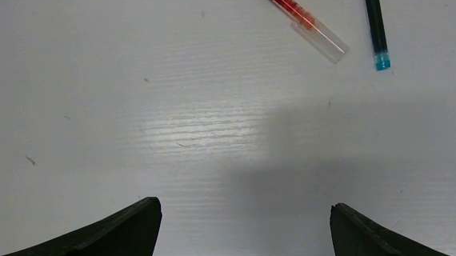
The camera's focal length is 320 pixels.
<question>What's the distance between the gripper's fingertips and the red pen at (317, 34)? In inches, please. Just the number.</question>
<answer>5.9</answer>
